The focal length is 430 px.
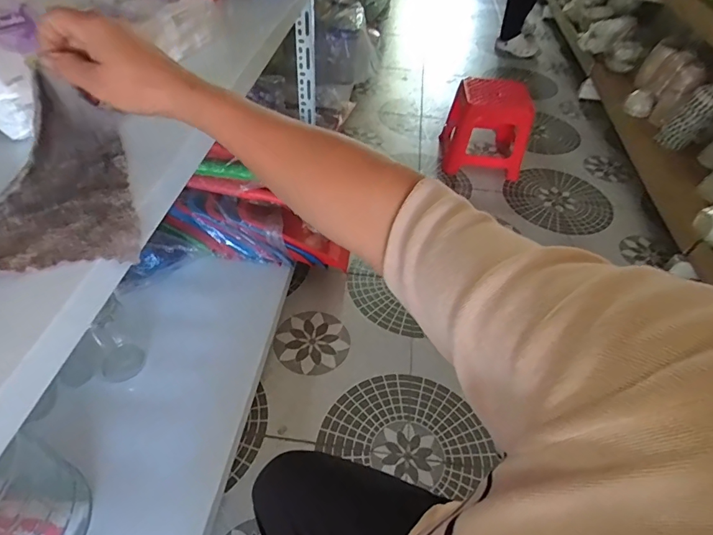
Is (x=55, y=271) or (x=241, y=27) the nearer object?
(x=55, y=271)

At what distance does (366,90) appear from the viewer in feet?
6.719

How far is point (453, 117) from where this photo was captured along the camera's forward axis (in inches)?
64.22

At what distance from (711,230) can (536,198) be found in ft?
1.623

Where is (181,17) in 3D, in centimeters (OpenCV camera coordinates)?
(-23.1, -32.7, 57.4)

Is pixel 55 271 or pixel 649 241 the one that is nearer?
pixel 55 271

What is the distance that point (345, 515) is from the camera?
1.722 feet

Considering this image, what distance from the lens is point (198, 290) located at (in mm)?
1068

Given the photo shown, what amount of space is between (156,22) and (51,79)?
24.9cm

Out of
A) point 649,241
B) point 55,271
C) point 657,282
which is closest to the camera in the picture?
point 657,282

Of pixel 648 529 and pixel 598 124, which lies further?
pixel 598 124

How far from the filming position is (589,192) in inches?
63.54

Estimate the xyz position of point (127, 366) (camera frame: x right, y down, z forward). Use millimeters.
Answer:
(-475, 205, 877)

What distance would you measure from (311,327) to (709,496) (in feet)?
3.215

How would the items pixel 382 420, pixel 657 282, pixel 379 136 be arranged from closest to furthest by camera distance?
pixel 657 282
pixel 382 420
pixel 379 136

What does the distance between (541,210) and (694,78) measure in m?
0.723

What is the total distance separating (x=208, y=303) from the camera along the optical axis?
41.66 inches

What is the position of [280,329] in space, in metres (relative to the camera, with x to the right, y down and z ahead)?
(-0.189, 0.155, 1.063)

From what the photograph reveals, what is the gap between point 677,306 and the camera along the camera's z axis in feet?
0.597

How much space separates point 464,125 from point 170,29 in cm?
122.4

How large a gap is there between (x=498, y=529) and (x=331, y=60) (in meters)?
1.872

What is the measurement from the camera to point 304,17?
99.0 cm

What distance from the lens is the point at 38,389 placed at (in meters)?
0.297
